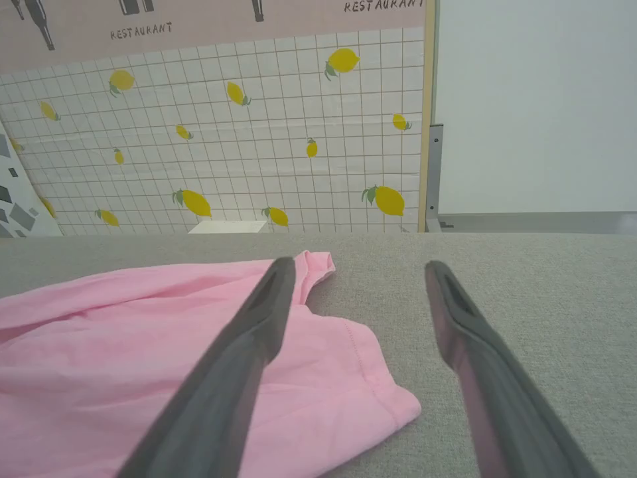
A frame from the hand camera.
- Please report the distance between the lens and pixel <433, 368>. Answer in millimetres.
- approx. 217mm
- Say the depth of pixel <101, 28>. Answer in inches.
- approx. 32.6in
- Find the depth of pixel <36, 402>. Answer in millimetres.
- approx. 208mm
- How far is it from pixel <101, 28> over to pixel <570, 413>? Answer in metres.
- approx. 1.131m
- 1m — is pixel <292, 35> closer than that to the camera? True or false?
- true
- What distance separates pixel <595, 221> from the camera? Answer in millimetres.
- approx. 942mm
